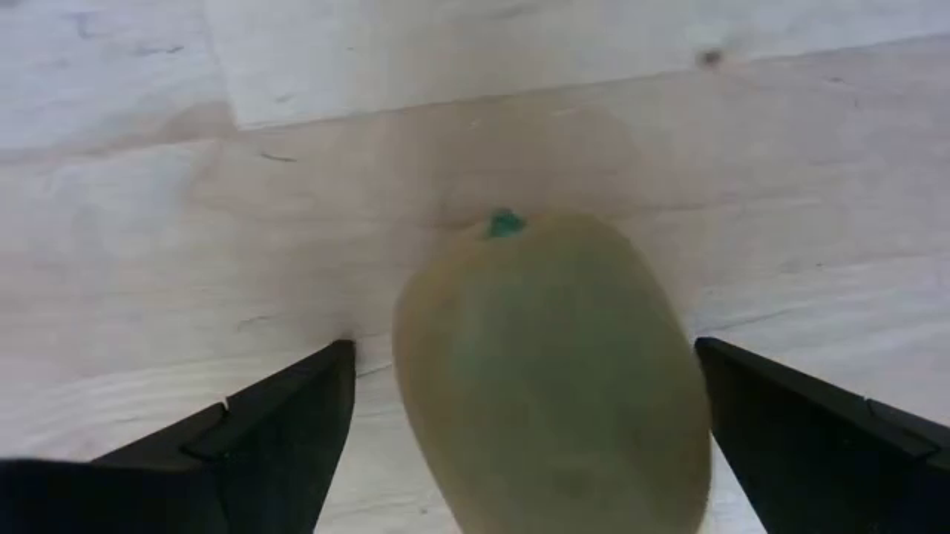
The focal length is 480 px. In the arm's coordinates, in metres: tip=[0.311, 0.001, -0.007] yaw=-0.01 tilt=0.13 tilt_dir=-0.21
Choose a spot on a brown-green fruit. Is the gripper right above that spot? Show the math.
Brown-green fruit: at (552, 373)
Where the gripper would land: (523, 355)
Offset right in the image ~ 0.002 m
Offset up in the image ~ 0.007 m (measured in the arm's xy plane; from this camera angle, the point appears below the landing spot)
Image right, in the arm's axes = (cos(yaw), sin(yaw)) = (cos(-0.01), sin(-0.01)) = (1.000, -0.010)
Image up, in the arm's axes = (-sin(yaw), cos(yaw)) = (0.010, 1.000)
Move = offset right * image right + offset up * image up = 0.002 * (1.000, -0.010) + 0.007 * (0.010, 1.000) = (0.002, 0.007) m
Goal = tip + move = (0.311, 0.001) + (0.002, 0.007) = (0.313, 0.008) m
Length of the move = sqrt(0.002**2 + 0.007**2) = 0.007 m
Lined up (within 0.02 m)? 0.007 < 0.02, so yes
